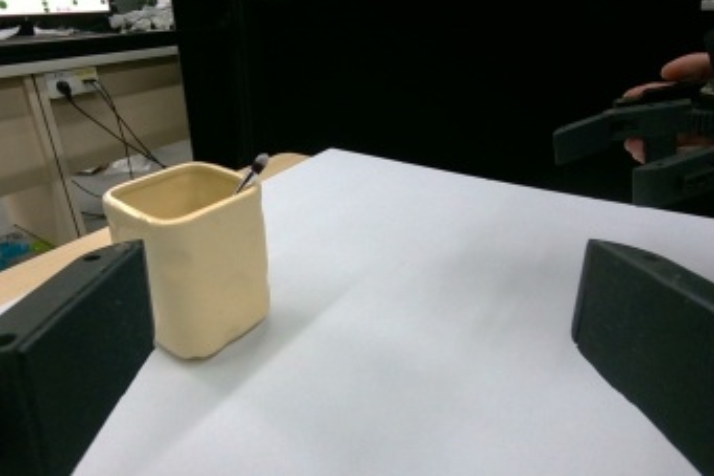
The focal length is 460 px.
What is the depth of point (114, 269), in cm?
7.9
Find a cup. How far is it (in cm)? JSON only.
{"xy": [189, 256], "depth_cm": 26.6}
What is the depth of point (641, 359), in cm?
8.0
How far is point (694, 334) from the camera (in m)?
0.07
